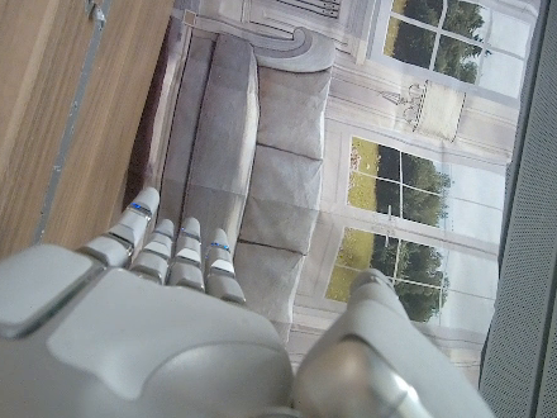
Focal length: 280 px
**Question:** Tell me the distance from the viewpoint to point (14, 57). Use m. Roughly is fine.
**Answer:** Close to 0.18 metres.

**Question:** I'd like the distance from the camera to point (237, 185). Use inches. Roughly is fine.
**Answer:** Somewhere near 22 inches.

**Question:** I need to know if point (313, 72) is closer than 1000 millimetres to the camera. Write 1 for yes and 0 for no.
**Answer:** 1

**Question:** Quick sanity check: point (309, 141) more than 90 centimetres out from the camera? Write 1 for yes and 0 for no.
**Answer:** 0

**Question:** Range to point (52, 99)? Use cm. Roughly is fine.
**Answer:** I'd say 23 centimetres.

